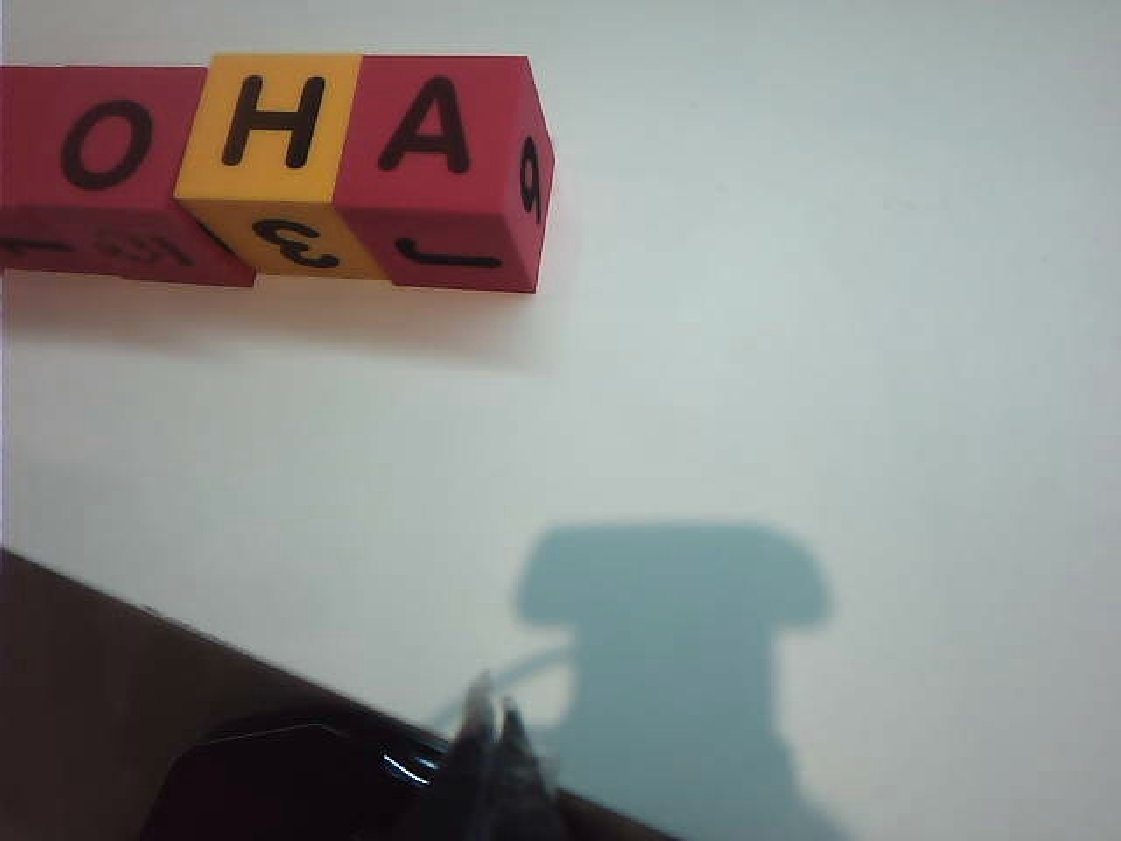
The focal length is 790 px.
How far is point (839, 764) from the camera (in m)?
0.214
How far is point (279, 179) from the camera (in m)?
0.233
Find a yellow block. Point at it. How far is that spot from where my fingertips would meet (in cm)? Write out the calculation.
Where the fingertips would meet: pixel (495, 728), depth ≈ 9.6 cm
Yellow block: pixel (263, 156), depth ≈ 23.6 cm
Forward = object depth - fingertip depth = 23.6 - 9.6 = 14.0 cm
Right of the fingertips ≈ -8.2 cm
Down from the fingertips ≈ -11.4 cm
Distance = √(forward² + right² + down²) = √(14.0² + (-8.2)² + (-11.4)²) = 19.8 cm
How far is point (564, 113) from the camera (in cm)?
28.7
